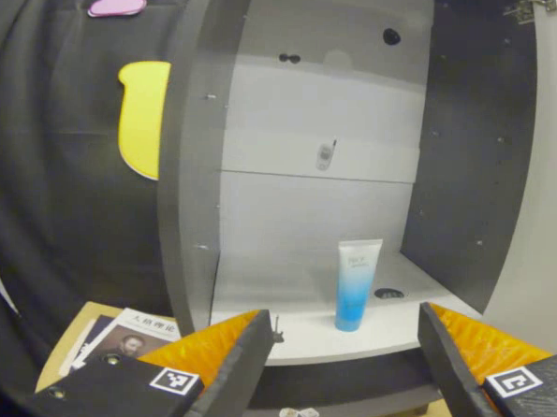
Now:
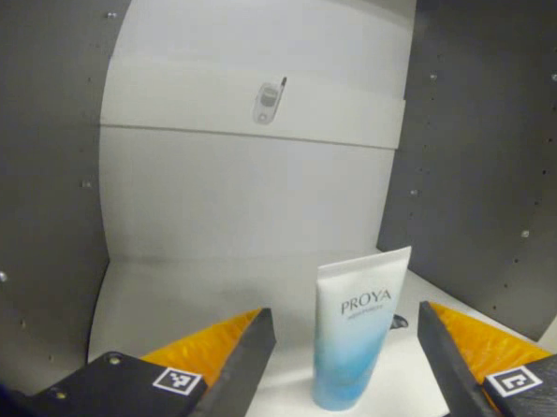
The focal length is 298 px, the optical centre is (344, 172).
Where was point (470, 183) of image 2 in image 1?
[453, 208]
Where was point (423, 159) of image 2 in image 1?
[428, 190]
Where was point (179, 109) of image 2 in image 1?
[269, 162]
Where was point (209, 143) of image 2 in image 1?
[289, 182]
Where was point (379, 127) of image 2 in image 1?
[401, 168]
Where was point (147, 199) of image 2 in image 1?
[249, 215]
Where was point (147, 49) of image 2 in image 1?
[245, 123]
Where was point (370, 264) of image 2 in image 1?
[365, 243]
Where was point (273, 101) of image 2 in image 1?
[328, 155]
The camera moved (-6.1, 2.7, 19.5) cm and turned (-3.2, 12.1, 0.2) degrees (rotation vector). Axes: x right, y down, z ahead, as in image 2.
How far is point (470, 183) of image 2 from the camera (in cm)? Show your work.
Same point in image 1: (453, 208)
Lens distortion: too large to triangulate
Depth ~ 31.1 cm
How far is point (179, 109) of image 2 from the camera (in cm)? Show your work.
Same point in image 1: (269, 162)
Lens distortion: too large to triangulate
Depth ~ 27.1 cm
